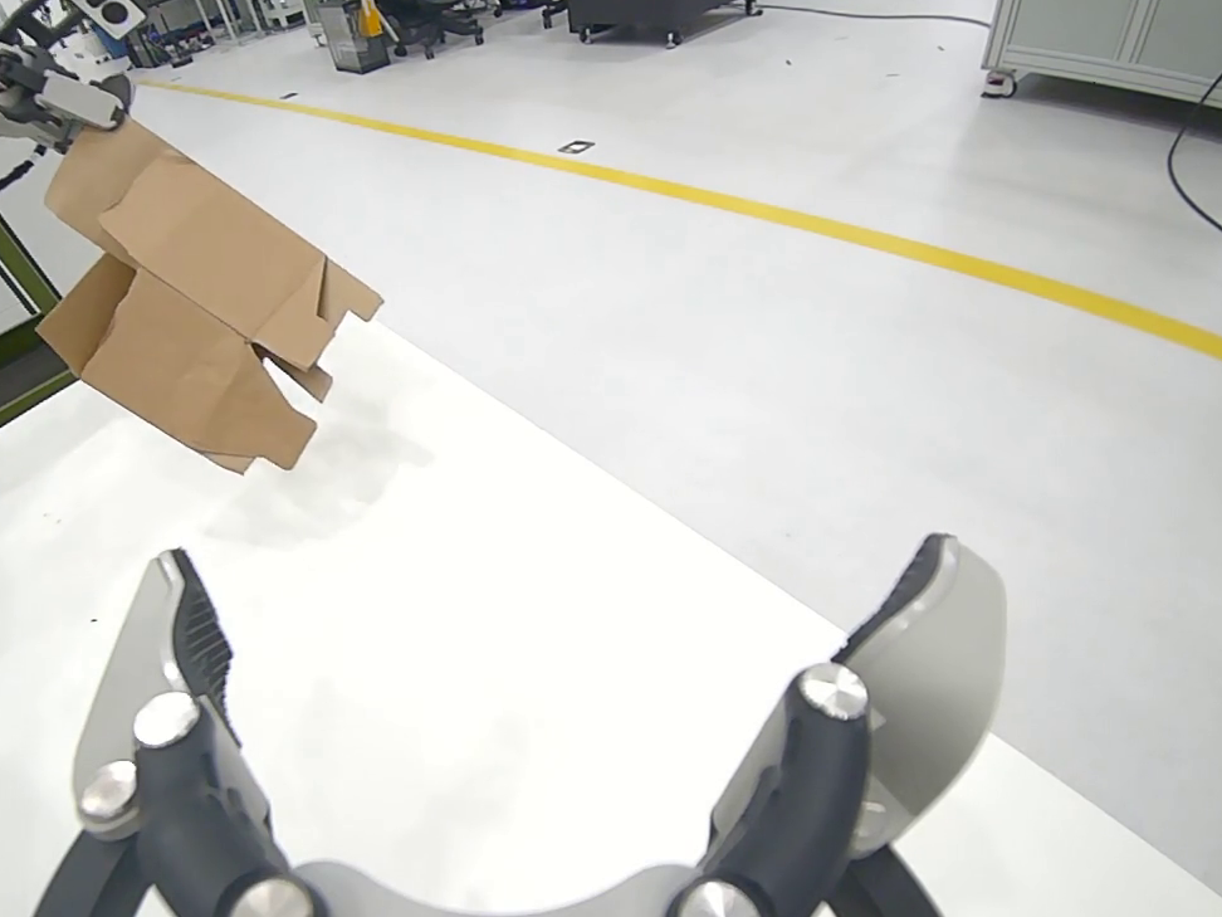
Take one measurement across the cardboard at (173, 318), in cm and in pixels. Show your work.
Real size ≈ 15.3 cm
Opposite edges: (117, 400), (253, 204)
Size in the image = √((253 − 117)² + (400 − 204)²) = 239 px
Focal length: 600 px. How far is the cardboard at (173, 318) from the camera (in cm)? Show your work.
Depth = focal length × real size ÷ size in the image = 600 × 15.3 ÷ 239 = 38.4 cm
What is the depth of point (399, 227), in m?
2.16
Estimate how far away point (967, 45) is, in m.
2.56
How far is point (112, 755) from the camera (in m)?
0.08
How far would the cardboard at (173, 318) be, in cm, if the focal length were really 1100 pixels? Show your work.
Depth = focal length × real size ÷ size in the image = 1100 × 15.3 ÷ 239 = 70.4 cm
